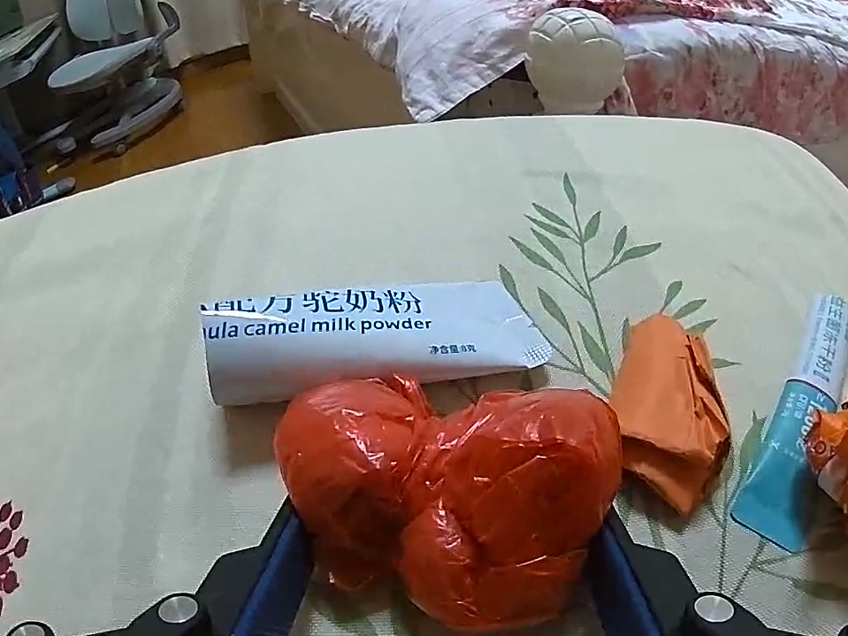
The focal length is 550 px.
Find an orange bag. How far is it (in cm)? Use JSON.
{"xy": [484, 505], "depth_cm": 9.2}
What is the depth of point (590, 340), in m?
0.16
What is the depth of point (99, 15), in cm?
153.4
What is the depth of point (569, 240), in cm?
19.7
